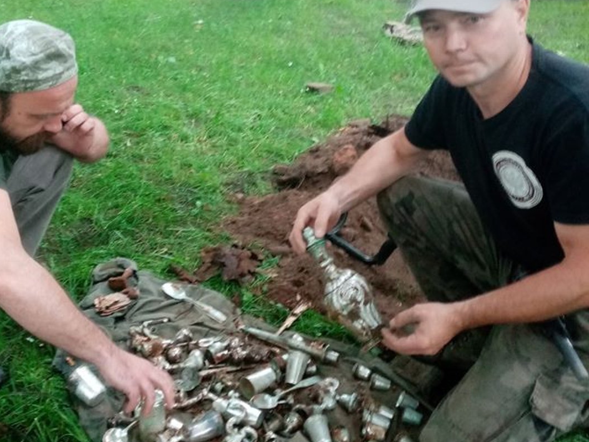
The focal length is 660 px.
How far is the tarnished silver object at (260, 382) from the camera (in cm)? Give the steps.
Edges: (240, 392), (280, 370)
Real size ≈ 18.2 cm
Size in pixels = sqrt((280 - 240)^2 + (392 - 370)^2) = 46 px
Depth = focal length * real size / size in pixels = 660 * 18.2 / 46 = 261.1 cm
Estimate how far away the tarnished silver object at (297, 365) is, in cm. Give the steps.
Edges: (293, 350), (293, 384)
Real size ≈ 13.8 cm
Size in pixels = 384 - 350 = 34 px
Depth = focal length * real size / size in pixels = 660 * 13.8 / 34 = 267.9 cm
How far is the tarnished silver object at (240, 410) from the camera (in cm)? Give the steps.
Edges: (212, 402), (262, 418)
Real size ≈ 19.7 cm
Size in pixels = sqrt((262 - 212)^2 + (418 - 402)^2) = 52 px
Depth = focal length * real size / size in pixels = 660 * 19.7 / 52 = 250.0 cm
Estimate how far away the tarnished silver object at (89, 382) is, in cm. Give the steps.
Edges: (72, 369), (100, 401)
Real size ≈ 16.6 cm
Size in pixels = sqrt((100 - 72)^2 + (401 - 369)^2) = 43 px
Depth = focal length * real size / size in pixels = 660 * 16.6 / 43 = 254.8 cm
